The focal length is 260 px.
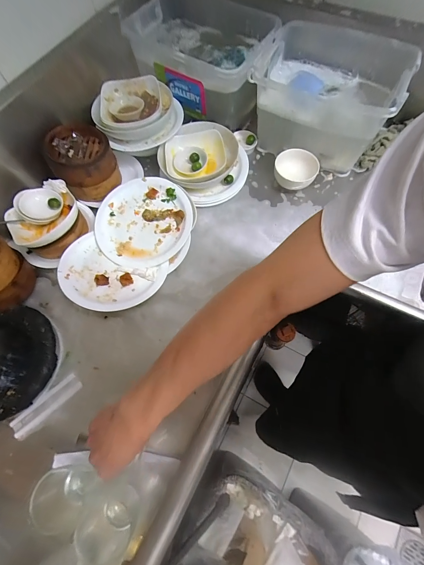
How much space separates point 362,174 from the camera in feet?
2.374

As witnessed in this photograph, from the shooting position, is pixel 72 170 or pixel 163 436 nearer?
pixel 163 436

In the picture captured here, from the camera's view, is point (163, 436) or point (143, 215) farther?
point (143, 215)

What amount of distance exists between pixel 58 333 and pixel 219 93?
696 mm

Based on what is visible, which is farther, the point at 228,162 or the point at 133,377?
the point at 228,162

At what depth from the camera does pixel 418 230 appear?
211 mm

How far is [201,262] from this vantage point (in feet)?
2.050

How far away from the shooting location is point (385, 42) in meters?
0.634

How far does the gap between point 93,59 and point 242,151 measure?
17.95 inches

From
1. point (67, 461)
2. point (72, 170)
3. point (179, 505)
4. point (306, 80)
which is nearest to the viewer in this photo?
point (179, 505)

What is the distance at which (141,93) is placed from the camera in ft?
2.306

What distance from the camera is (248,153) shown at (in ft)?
2.465

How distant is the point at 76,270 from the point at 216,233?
1.102 ft

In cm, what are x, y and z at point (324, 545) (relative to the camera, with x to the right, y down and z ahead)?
(29.0, 68.2, 68.1)

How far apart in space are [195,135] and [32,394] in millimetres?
702

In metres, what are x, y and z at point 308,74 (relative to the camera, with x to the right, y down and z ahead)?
(0.255, -0.548, 0.694)

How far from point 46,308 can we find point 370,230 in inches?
25.45

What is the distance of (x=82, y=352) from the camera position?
1.821ft

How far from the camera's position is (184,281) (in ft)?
1.977

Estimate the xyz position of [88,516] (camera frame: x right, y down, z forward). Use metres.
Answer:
(-0.200, 0.379, 0.426)

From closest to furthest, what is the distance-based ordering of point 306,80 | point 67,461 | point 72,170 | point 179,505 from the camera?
1. point 179,505
2. point 67,461
3. point 72,170
4. point 306,80

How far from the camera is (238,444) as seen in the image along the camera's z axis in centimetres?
119.3

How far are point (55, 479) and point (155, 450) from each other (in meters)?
0.161
